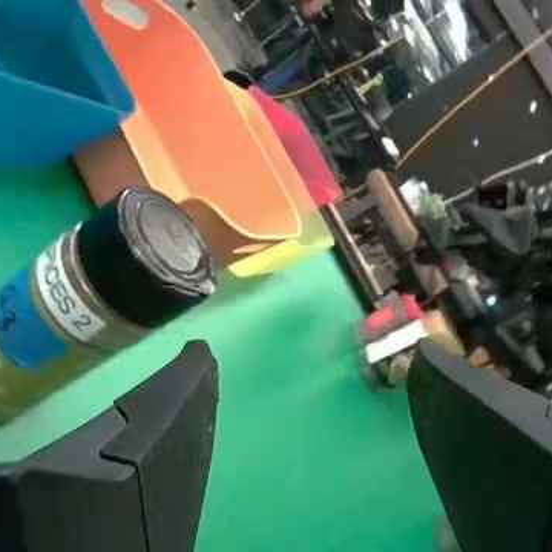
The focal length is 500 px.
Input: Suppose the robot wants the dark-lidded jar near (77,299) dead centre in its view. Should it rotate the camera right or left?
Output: Left.
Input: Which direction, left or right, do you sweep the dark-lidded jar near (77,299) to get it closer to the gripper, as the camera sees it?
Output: Right.
